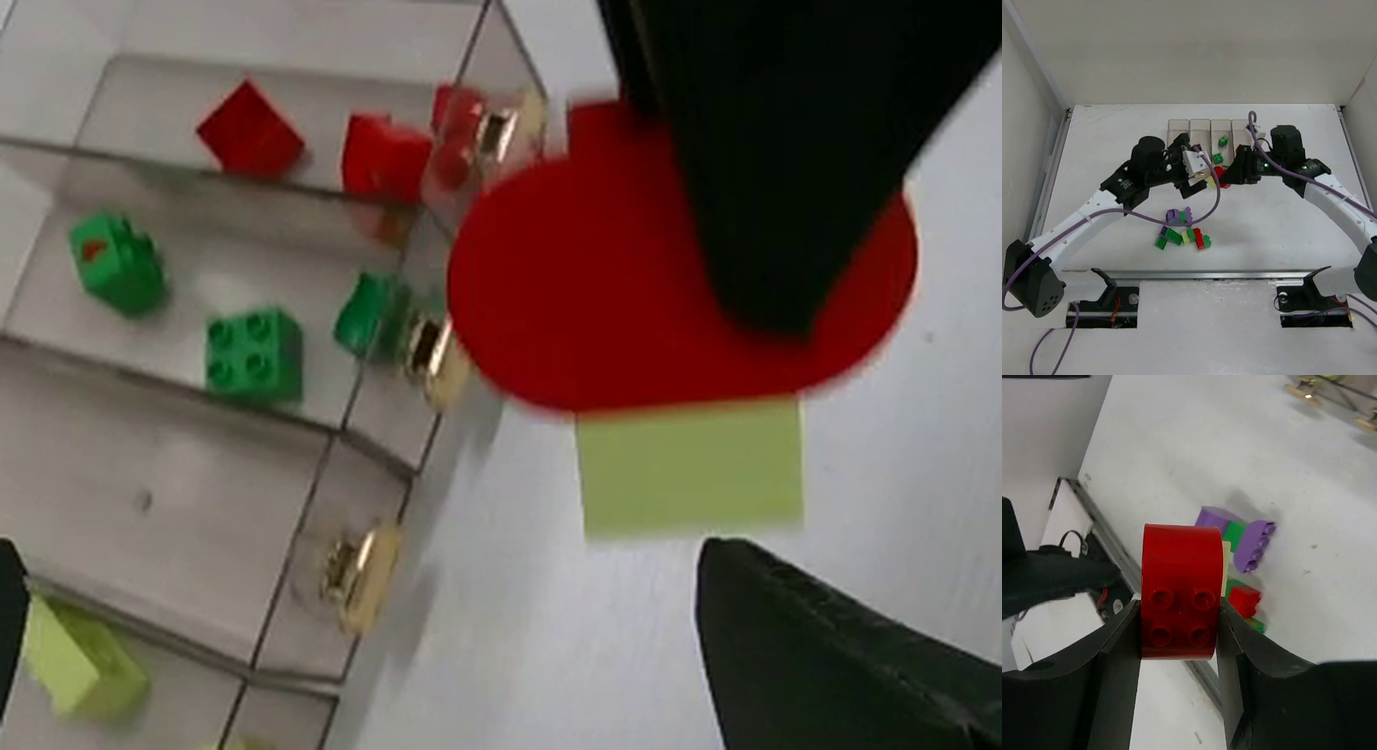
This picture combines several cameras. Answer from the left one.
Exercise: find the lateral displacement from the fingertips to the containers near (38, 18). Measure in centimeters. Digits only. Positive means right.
-14.7
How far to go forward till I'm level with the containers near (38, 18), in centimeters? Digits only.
36.9
